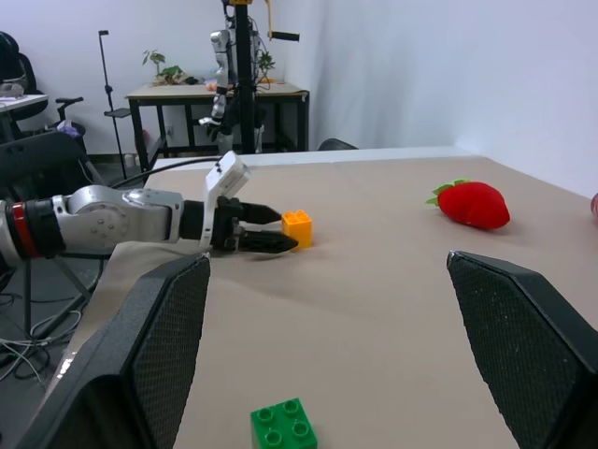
(1) In this picture, how far from the camera is the surface at (61, 250) in inches?
Solution: 14.2 inches
(2) How long would a straight line from the surface at (363, 341) to the surface at (200, 327) be in inches?
Solution: 9.8 inches
(3) The surface at (524, 412) closer than 5 inches to the lens? Write 1 for yes and 0 for no.
Solution: 1
(4) If I'm looking through this camera, how far away is the surface at (200, 327) in inches?
Solution: 3.5 inches
(5) distance from camera to the surface at (321, 392) in inches?
Solution: 10.4 inches
(6) The surface at (563, 359) from the surface at (524, 412), distance in inches?
Solution: 0.7 inches
(7) Along the viewing direction, how far away is the surface at (363, 341) in inches?
Solution: 12.3 inches
(8) Give me the range from the camera to the surface at (304, 316). (in inches)
Solution: 13.5 inches
